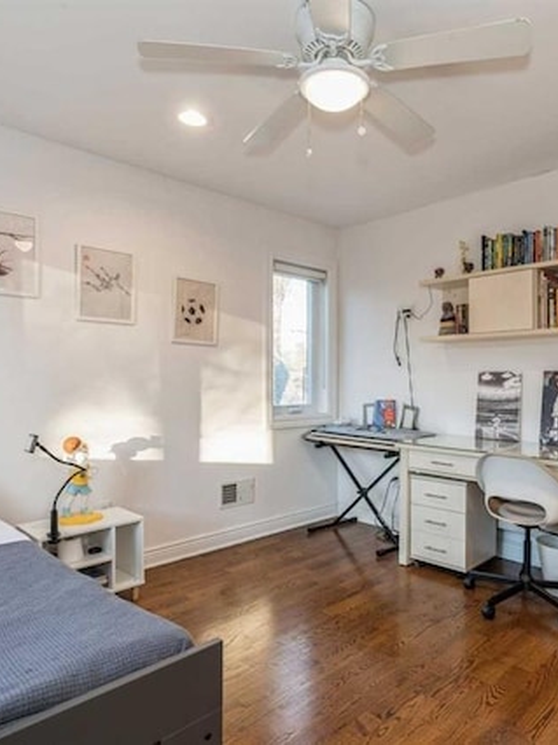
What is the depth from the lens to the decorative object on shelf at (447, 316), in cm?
357.7
